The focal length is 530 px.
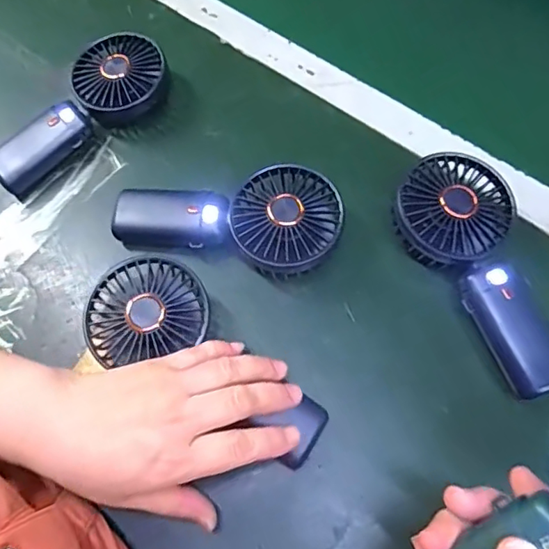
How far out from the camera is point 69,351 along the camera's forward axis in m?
0.412

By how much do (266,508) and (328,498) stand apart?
4.3 centimetres

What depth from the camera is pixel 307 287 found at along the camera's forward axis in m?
0.426

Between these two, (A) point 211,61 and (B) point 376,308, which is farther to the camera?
(A) point 211,61

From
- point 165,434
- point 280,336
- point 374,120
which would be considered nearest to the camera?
point 165,434

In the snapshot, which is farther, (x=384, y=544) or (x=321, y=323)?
(x=321, y=323)

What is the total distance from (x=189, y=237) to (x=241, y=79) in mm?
191

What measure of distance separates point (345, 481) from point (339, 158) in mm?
264

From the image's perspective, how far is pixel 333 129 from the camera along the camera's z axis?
493 mm

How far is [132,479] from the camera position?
30.9 cm

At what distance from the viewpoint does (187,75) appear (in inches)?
20.26

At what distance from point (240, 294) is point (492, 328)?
0.600 ft

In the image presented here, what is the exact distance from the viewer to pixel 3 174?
1.441 feet

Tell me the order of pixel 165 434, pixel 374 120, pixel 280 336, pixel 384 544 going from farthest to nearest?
pixel 374 120 → pixel 280 336 → pixel 384 544 → pixel 165 434

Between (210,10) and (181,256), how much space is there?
0.298 metres

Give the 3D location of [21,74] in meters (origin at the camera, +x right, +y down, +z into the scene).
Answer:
(-0.286, -0.226, 0.557)

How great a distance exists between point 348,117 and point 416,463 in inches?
11.61

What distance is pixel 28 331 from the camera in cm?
41.7

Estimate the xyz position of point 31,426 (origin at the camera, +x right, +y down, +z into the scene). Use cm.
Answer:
(-13.4, 8.2, 29.9)

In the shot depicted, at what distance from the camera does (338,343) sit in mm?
415

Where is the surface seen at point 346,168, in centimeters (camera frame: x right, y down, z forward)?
(6.6, -9.9, 48.2)

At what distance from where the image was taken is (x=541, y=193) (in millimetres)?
466

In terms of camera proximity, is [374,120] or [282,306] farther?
[374,120]
